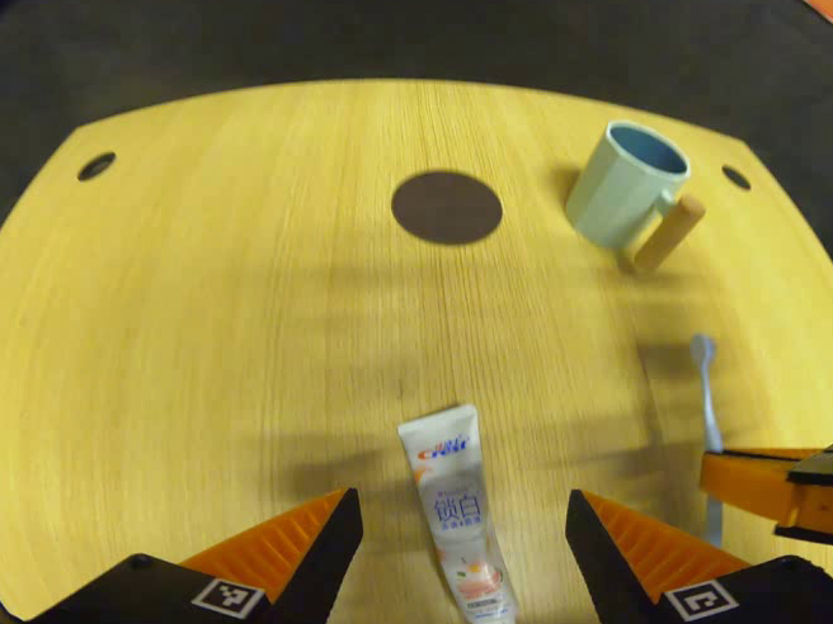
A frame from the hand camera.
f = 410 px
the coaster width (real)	10 centimetres.
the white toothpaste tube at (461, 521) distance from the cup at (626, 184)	30 centimetres.
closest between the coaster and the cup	The cup.
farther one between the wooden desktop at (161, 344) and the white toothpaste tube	The wooden desktop.
